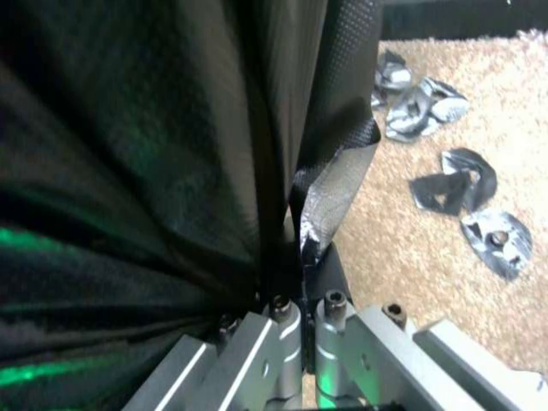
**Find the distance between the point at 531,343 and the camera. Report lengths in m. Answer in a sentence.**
From the lens, the point at 531,343 is about 0.251 metres away.

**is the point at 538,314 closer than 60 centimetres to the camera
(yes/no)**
Yes.

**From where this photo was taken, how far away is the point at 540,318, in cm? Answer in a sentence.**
The camera is separated from the point at 540,318 by 25.6 centimetres.

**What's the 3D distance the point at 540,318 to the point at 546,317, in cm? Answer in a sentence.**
The estimated distance from the point at 546,317 to the point at 540,318 is 0.5 centimetres.

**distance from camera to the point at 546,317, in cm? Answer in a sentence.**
Looking through the camera, the point at 546,317 is about 25.6 centimetres away.

